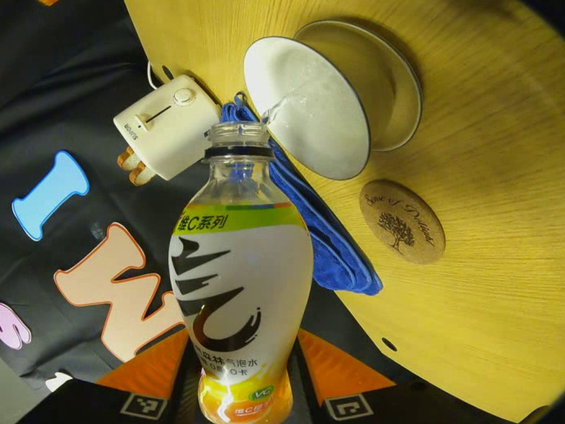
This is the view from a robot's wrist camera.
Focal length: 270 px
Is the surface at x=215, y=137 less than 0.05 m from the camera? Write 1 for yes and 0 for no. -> 0
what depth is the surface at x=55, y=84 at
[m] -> Approx. 0.427 m
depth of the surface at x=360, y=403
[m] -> Approx. 0.062 m
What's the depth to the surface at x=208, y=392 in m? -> Approx. 0.099 m
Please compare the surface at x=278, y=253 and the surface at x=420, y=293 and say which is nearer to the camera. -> The surface at x=278, y=253
